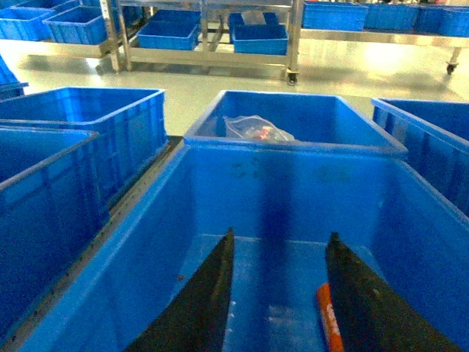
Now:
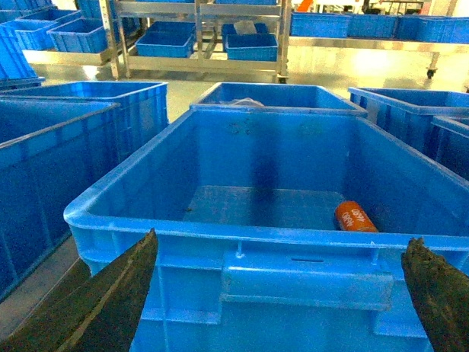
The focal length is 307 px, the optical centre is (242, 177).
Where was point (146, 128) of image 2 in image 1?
[138, 147]
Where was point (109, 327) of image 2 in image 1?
on the gripper
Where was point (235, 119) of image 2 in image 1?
[240, 158]
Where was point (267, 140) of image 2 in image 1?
[280, 184]
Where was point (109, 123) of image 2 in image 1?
[83, 160]
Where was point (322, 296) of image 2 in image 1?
out of view
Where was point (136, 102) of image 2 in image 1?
[124, 121]
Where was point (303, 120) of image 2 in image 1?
[326, 162]
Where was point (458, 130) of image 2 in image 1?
out of view
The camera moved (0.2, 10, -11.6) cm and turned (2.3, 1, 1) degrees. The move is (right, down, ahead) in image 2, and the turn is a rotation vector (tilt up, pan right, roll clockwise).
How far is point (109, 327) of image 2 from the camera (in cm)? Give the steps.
Same point in image 1: it moves with the camera, so can't triangulate
Estimated depth ≈ 7.4 cm
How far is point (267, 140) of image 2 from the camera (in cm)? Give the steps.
Same point in image 1: (280, 184)
Lens distortion: small
With the camera's turn undone = (280, 184) rotated by (-2.3, -1, -1) degrees = (275, 196)
Disparity in y = 196 - 140 = 56 px
Pixels from centre = 196 - 177 = 19 px
Depth = (focal length * move down - pixels from centre * move ahead) / disparity = (307 * 10 - 19 * (-11.6)) / 56 = (3070 - (-220.4)) / 56 = 3290.4 / 56 = 58.8 cm
